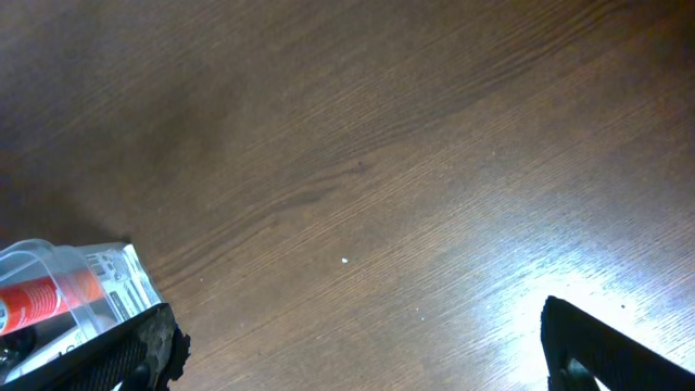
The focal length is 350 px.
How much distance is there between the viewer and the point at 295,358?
12.52 inches

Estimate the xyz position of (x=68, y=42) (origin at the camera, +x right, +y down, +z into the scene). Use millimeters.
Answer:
(-259, -142, 328)

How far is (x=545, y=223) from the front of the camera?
311 millimetres

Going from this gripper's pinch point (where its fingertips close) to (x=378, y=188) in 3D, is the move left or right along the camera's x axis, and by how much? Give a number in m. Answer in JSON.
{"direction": "right", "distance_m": 0.031}

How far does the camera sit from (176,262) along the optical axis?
322 mm

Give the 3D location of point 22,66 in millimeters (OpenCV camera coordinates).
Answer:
(-304, -120, 330)

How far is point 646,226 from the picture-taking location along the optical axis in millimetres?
307

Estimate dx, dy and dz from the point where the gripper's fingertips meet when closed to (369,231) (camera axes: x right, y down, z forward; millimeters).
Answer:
(23, -1, 222)

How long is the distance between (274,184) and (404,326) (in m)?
0.173

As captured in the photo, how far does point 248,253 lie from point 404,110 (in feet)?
0.628

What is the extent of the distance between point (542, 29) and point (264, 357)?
38.7 centimetres

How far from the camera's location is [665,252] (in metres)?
0.307

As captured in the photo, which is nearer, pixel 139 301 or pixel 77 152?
pixel 139 301

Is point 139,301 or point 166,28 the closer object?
point 139,301

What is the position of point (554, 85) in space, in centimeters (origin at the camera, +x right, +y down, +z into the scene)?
(18.7, -9.7, 31.1)

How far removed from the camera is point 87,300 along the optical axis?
0.778 ft

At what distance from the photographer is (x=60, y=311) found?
23.5 cm

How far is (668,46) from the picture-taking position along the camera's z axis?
1.011ft

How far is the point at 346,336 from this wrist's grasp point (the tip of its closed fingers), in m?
0.240

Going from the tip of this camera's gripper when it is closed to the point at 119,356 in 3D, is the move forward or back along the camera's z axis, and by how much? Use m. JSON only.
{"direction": "back", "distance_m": 0.026}

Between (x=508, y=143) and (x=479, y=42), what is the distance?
94 mm

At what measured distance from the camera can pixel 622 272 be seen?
1.010ft

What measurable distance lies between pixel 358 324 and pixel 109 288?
0.203 metres

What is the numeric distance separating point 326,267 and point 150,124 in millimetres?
209

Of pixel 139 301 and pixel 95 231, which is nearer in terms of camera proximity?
pixel 139 301
